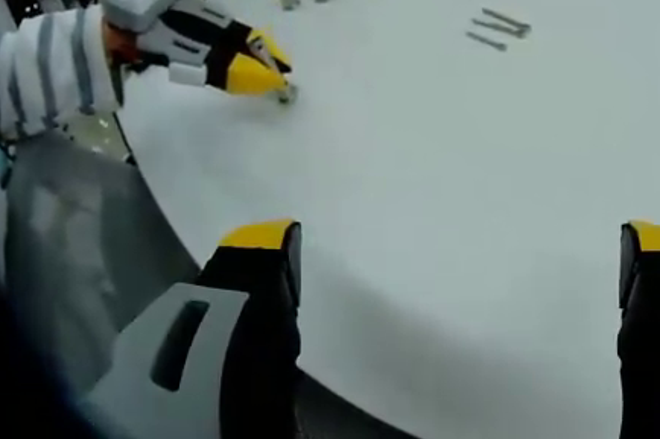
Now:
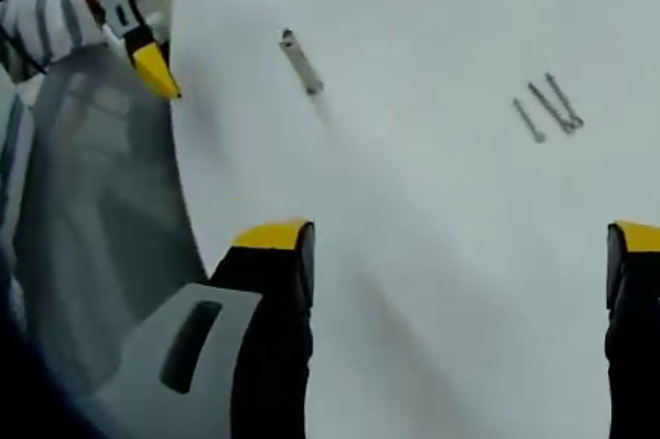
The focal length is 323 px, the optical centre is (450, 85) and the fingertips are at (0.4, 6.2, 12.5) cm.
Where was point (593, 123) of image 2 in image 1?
[537, 25]
